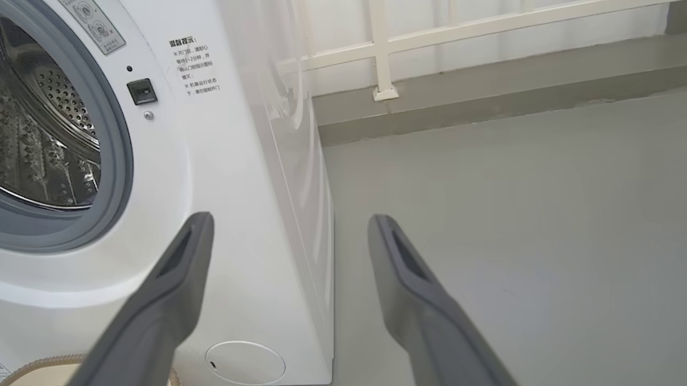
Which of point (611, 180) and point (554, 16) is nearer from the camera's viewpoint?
point (611, 180)

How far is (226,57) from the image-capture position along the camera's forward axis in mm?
293

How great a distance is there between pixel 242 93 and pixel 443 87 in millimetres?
958

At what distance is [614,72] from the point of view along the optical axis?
3.440 ft

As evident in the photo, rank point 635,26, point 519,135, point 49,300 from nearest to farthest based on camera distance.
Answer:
point 49,300
point 519,135
point 635,26

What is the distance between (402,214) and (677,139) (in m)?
0.592

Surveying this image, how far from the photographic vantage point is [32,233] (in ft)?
1.416

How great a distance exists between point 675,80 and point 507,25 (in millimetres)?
418

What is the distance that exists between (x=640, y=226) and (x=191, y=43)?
2.502ft

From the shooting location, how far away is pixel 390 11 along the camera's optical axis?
1.039 metres

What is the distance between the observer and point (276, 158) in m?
0.386

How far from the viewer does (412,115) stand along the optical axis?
3.577 feet

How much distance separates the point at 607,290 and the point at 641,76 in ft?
2.251

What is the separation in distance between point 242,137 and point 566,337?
51.4 cm

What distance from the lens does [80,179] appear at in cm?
55.3

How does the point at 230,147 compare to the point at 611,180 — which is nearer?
the point at 230,147

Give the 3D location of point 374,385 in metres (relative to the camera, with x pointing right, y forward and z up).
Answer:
(0.041, 0.565, -0.263)

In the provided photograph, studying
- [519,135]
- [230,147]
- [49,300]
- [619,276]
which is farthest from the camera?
[519,135]

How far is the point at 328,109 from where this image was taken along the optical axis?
3.844 feet

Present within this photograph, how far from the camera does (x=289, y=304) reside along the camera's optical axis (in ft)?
1.496

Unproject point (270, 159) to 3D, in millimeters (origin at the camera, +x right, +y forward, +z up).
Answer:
(-69, 364, 32)

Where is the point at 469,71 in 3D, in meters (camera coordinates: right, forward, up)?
(0.381, 1.224, 0.372)

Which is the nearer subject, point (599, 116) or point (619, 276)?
point (619, 276)
